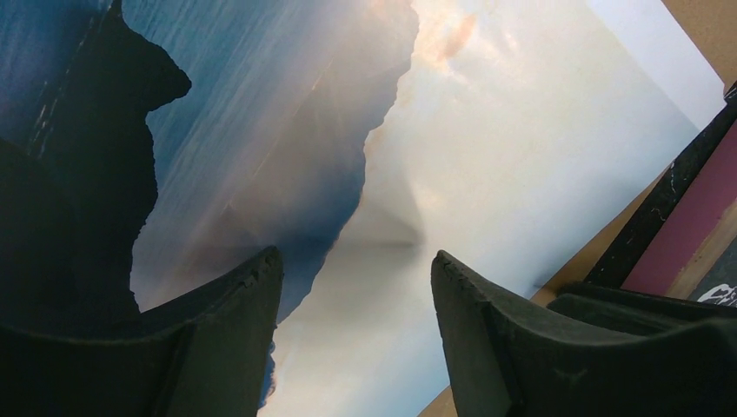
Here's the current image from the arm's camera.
distance from camera to pixel (86, 57)? Answer in a sentence.
It's about 0.110 m away.
What depth does the camera see pixel (401, 362) at? Tell me briefly.
0.191 m from the camera.
Depth of pixel (231, 29) from the viewer? Tell me briefly.
0.113 m or so.
If I'm looking through this camera, how far away is pixel (510, 49)? Tell me briefly.
Approximately 0.129 m.
Pixel (492, 146) vs pixel (313, 323): is the first one nearer the camera?
Yes
Compute the depth of pixel (574, 57) in camera coordinates. Answer in a sentence.
Its depth is about 0.134 m.
Tell me how far it is between pixel (492, 146) and pixel (231, 29). Tell me briefly.
0.100 m or so.
